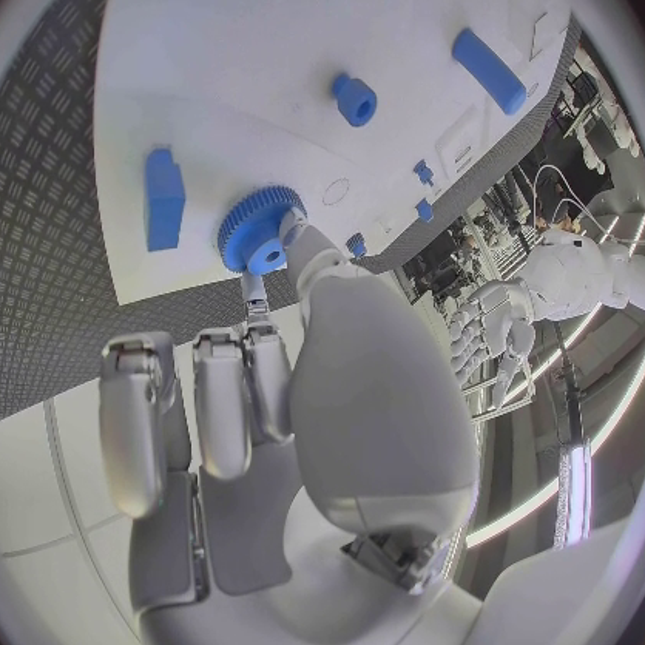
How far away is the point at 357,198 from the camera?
0.574ft

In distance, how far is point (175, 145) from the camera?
5.6 centimetres

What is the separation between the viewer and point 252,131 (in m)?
0.073

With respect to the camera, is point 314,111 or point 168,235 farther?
point 314,111

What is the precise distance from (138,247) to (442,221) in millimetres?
598

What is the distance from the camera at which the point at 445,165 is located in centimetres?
18.5

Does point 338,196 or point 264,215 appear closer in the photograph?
point 264,215

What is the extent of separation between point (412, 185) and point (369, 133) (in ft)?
0.405

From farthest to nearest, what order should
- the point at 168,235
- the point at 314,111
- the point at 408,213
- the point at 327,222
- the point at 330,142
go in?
1. the point at 408,213
2. the point at 327,222
3. the point at 330,142
4. the point at 314,111
5. the point at 168,235

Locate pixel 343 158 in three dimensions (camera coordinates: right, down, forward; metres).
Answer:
(0.015, -0.087, 0.122)

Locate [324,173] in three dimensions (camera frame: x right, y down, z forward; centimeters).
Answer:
(0.3, -7.9, 12.5)

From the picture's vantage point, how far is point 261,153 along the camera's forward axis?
0.282ft

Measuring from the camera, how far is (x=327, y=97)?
3.02 inches

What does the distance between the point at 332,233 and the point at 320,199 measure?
6.0 cm

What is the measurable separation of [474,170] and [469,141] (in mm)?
174

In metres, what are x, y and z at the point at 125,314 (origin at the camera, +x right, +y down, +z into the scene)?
(-0.151, -0.004, 0.116)

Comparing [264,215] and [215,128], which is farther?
[264,215]

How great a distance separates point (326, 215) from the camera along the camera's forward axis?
17.2 cm

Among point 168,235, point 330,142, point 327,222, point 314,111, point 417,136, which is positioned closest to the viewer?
point 168,235

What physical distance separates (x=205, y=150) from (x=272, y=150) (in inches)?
1.34

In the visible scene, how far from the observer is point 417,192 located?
231 mm

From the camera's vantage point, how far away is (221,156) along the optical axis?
7.4 centimetres

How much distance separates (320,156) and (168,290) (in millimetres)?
130
